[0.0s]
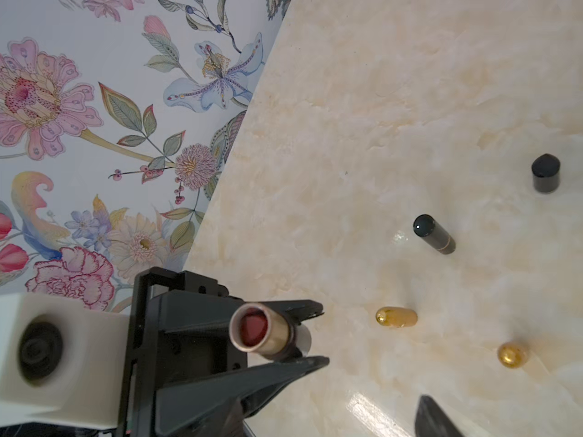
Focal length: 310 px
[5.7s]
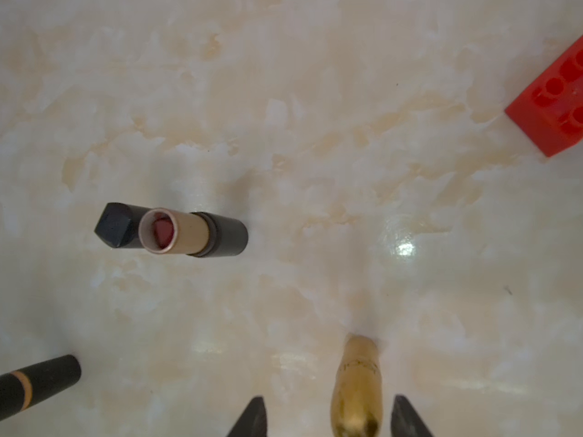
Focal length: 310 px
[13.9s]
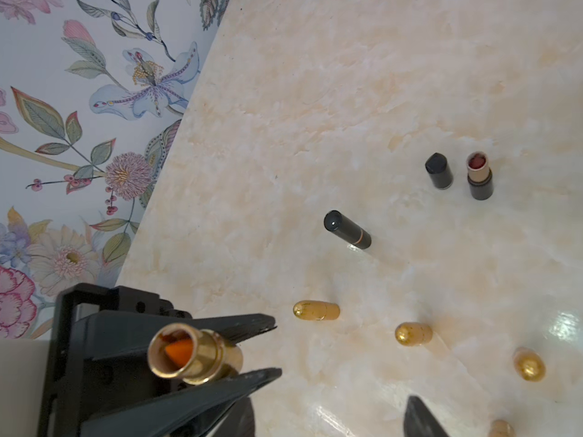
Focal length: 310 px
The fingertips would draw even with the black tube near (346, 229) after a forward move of 20 cm.
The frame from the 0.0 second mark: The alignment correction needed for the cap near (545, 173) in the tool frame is 18 cm right and 2 cm up.
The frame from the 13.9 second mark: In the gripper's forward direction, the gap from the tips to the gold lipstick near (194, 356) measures 2 cm.
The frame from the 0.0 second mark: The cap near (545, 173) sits 26 cm from the camera.
